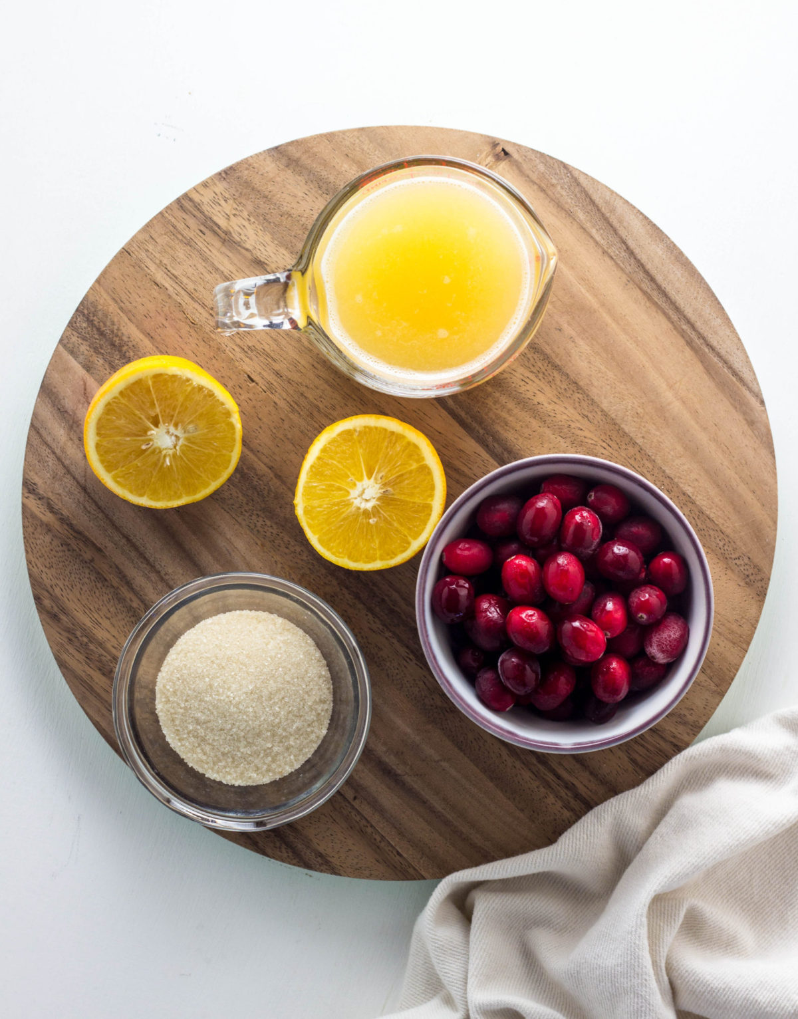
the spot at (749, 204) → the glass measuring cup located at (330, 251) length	234 mm
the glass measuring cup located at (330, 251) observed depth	507 mm
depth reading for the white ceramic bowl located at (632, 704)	469 mm
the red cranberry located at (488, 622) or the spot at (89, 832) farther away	the spot at (89, 832)
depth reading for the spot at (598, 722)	466 mm
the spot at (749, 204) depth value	592 mm
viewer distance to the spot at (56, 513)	529 mm
